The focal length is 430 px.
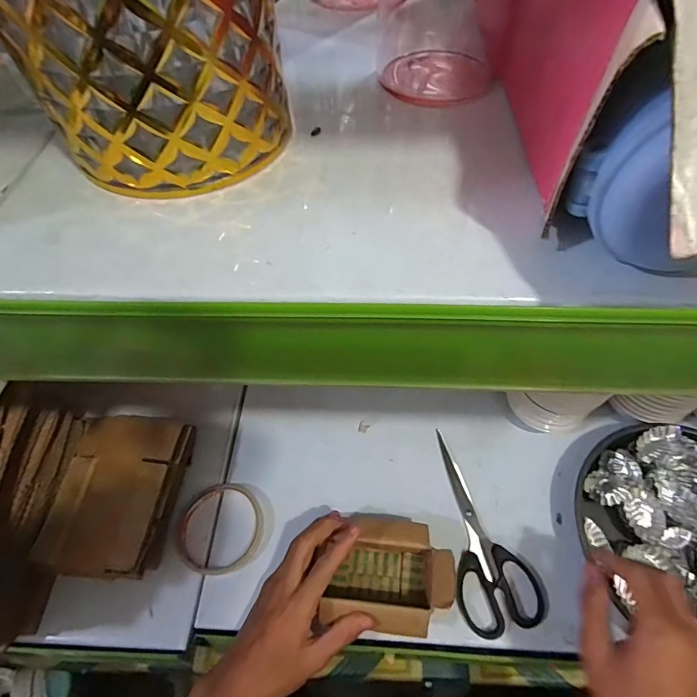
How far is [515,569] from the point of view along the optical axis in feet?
1.367

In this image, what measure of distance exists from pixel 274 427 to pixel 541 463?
12.00 inches

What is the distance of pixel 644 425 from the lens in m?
0.447

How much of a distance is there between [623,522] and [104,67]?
513mm

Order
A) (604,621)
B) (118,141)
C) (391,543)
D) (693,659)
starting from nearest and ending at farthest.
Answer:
1. (118,141)
2. (693,659)
3. (604,621)
4. (391,543)

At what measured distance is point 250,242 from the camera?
16.5 cm

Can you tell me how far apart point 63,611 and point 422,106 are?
20.74 inches

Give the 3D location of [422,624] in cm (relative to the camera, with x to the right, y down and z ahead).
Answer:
(6.3, 23.2, 35.8)

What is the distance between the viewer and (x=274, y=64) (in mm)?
172

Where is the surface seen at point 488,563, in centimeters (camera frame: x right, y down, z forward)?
(13.6, 20.9, 41.1)

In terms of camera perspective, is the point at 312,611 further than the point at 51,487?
No

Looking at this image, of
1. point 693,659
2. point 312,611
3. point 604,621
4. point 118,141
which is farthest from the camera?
point 312,611

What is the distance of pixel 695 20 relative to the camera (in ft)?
0.304

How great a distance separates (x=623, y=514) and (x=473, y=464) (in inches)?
5.83

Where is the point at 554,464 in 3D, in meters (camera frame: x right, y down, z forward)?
(0.228, 0.128, 0.464)

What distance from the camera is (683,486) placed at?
0.413m

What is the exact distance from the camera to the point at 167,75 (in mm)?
143

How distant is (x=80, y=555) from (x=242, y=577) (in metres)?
0.144

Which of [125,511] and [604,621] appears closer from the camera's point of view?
[604,621]

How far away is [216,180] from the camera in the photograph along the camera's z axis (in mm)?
178

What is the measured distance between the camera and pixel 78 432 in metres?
0.473

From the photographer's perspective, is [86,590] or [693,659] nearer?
[693,659]

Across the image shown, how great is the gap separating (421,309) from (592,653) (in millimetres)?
315
